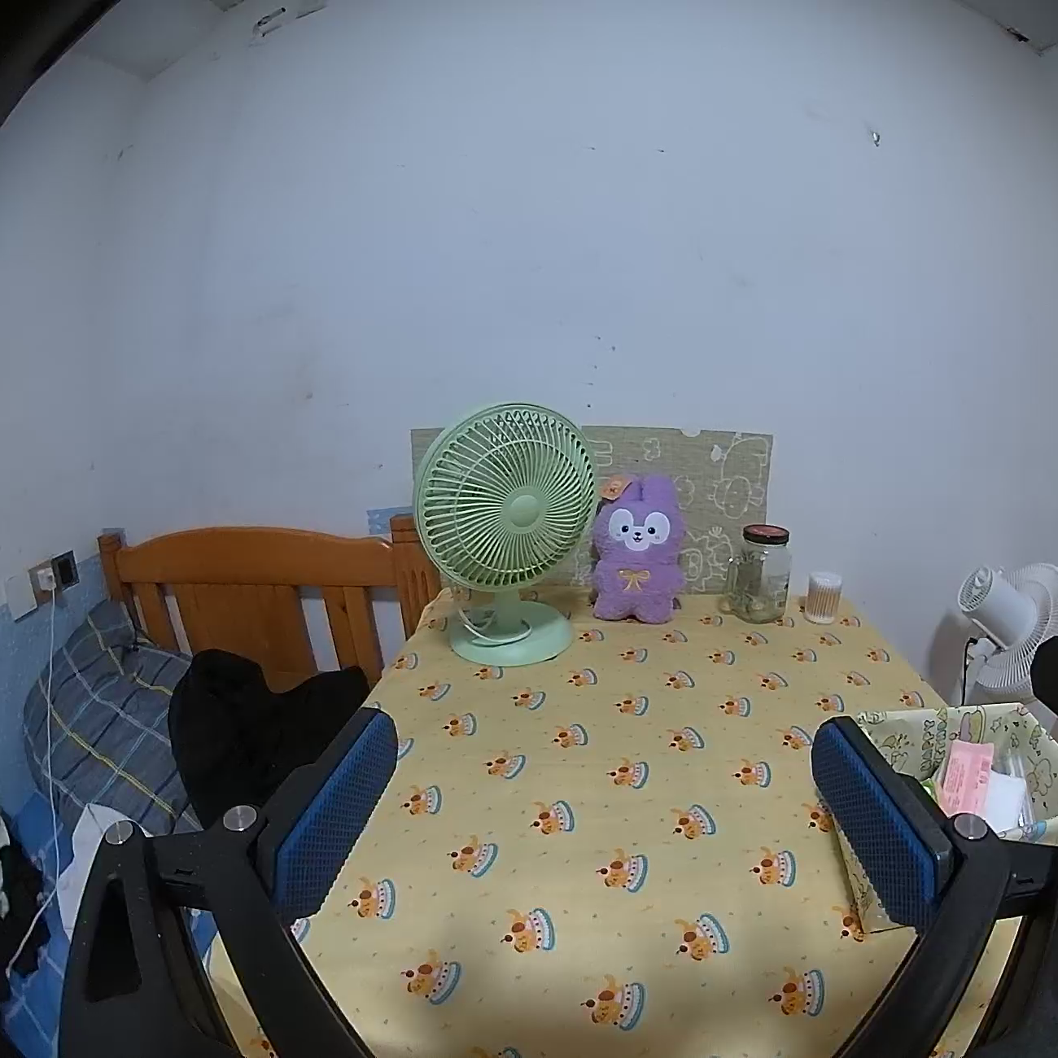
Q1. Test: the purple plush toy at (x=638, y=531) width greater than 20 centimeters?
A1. No.

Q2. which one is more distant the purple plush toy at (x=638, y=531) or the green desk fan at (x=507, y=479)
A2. The purple plush toy.

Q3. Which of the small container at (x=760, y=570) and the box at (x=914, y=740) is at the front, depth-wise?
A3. The box.

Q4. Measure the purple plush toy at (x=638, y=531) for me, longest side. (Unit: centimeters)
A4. 21.5 centimeters.

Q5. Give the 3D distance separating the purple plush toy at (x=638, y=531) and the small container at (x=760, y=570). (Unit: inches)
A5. 7.6 inches.

